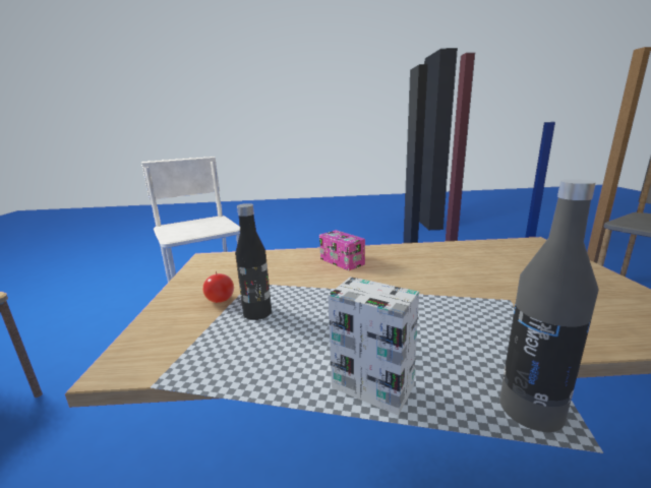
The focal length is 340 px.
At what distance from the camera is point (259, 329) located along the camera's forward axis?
2.136 feet

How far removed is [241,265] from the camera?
649 mm

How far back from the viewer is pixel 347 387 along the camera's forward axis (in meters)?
0.481

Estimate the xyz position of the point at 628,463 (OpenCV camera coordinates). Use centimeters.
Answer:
(91.9, 66.6, 102.5)

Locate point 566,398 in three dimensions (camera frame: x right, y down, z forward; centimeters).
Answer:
(28.5, 18.2, 39.9)

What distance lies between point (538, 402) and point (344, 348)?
24.1 cm

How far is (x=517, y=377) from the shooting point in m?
0.417

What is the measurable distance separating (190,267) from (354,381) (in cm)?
66.5

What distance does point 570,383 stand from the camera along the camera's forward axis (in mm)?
393

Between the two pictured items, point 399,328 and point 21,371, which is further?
point 21,371

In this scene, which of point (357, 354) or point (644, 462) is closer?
point (357, 354)

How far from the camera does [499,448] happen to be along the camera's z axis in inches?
42.72

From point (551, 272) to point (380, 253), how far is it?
0.656 m

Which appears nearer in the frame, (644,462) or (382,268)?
(382,268)

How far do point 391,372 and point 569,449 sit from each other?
106.3 centimetres

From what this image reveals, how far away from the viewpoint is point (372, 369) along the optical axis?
1.462ft

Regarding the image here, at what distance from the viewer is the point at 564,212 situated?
0.356m
